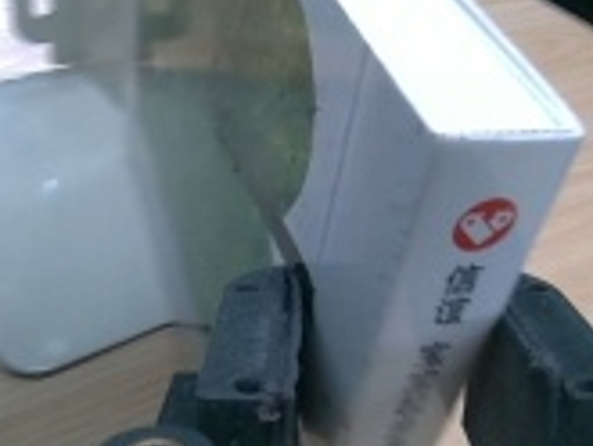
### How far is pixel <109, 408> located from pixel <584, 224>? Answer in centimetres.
19.1 cm.

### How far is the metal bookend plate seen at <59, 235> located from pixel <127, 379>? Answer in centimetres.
5.7 cm.

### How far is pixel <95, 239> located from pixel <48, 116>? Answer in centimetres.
6.6 cm.

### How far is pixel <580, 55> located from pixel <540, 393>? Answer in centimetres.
37.9 cm.

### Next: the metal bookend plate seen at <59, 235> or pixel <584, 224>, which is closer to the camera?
The metal bookend plate seen at <59, 235>.

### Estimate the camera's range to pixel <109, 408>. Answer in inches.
7.5 in.

